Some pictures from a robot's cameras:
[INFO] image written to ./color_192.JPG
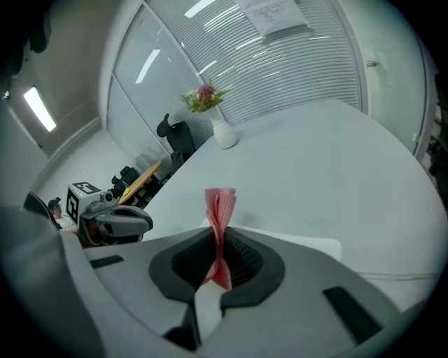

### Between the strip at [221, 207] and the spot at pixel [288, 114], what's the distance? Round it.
Roughly 66 cm.

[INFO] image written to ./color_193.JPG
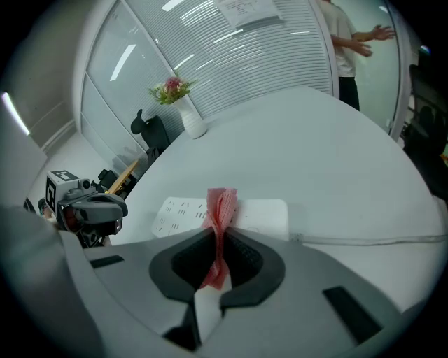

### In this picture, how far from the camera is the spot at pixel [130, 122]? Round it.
103 cm, roughly.

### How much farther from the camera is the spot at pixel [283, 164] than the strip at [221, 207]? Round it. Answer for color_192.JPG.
15 cm behind.

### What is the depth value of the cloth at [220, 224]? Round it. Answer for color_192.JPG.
Roughly 10 cm.

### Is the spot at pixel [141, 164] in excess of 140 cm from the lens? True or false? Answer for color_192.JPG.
True.

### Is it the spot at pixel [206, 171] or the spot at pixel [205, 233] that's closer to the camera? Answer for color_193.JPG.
The spot at pixel [205, 233] sits closer.

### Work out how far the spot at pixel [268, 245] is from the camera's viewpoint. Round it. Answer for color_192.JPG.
The camera is 7 cm from the spot at pixel [268, 245].

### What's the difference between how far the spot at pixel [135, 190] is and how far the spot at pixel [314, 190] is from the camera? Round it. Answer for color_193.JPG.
That's about 35 cm.

